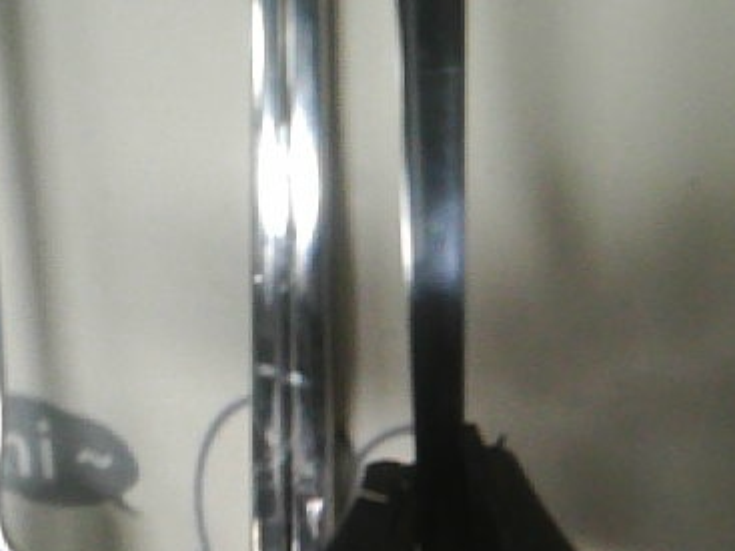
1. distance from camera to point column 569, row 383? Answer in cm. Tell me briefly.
Somewhere near 13.2 centimetres.
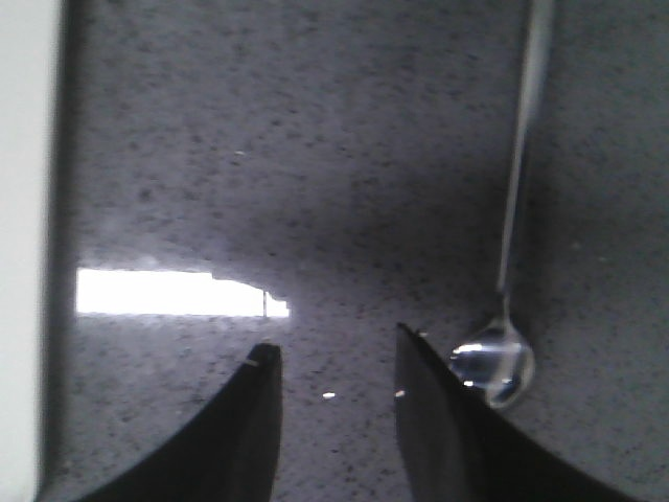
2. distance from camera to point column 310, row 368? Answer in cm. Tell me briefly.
Somewhere near 21.6 centimetres.
